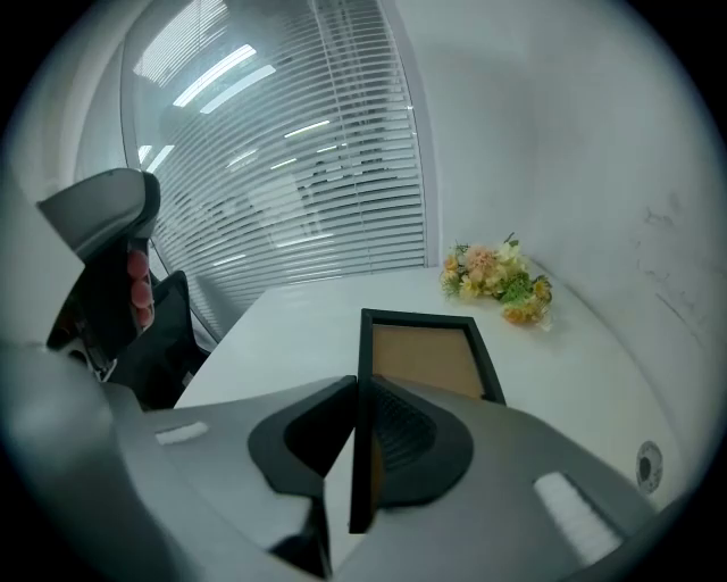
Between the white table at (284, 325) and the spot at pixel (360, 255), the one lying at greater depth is the spot at pixel (360, 255).
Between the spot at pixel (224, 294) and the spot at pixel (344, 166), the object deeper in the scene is the spot at pixel (224, 294).
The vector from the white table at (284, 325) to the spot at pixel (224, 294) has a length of 46.0 centimetres.
